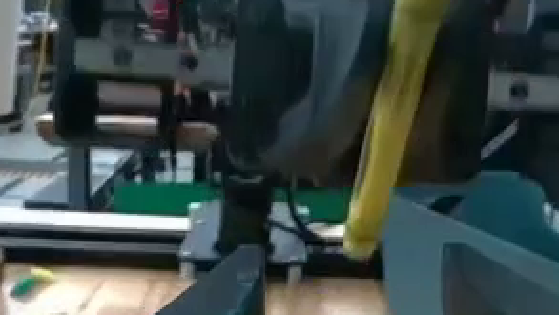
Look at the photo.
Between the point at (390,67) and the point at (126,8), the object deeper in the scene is the point at (126,8).
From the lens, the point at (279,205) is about 698 millimetres away.
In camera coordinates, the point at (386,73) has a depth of 125 millimetres.
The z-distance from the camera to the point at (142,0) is 201 millimetres.
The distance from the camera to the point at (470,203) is 602 millimetres.
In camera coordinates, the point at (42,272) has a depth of 600 millimetres.
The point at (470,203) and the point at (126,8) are 475 millimetres apart.
